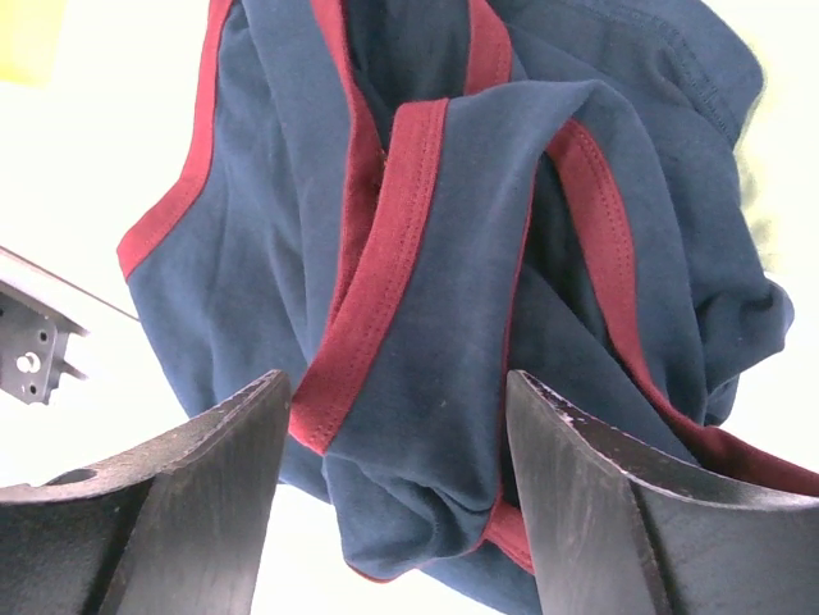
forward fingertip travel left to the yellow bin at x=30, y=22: 228mm
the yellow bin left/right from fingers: left by 212mm
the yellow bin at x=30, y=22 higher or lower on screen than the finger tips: higher
